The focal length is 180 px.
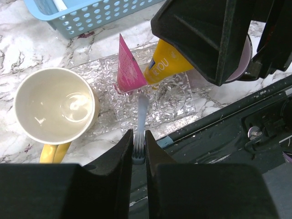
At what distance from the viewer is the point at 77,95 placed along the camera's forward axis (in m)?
0.286

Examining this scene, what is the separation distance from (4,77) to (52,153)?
0.173 meters

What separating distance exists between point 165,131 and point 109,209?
249 mm

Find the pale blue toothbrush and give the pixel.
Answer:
[141, 114]

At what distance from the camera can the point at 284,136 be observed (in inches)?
13.39

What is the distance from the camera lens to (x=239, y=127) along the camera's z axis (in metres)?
0.333

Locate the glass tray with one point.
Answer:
(173, 98)

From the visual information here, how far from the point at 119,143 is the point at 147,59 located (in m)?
0.222

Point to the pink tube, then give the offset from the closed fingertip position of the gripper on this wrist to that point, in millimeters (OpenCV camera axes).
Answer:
(127, 68), offset (-12, -60, 19)

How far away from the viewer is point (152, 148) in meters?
0.104

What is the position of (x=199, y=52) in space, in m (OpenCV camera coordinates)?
(0.035, -0.039, 0.119)

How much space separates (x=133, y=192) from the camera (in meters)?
0.302

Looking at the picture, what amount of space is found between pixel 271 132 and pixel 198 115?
0.485 feet

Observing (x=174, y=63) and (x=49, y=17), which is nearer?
(x=174, y=63)

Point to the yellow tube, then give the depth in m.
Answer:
(166, 68), 0.196 m

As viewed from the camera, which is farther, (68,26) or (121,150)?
(68,26)

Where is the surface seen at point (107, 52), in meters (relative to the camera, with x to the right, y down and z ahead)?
(-0.067, -0.099, 0.295)

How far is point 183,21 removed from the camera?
11.1cm

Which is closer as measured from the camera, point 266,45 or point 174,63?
point 266,45

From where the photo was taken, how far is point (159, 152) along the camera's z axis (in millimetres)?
98

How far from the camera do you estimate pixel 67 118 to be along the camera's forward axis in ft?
0.937
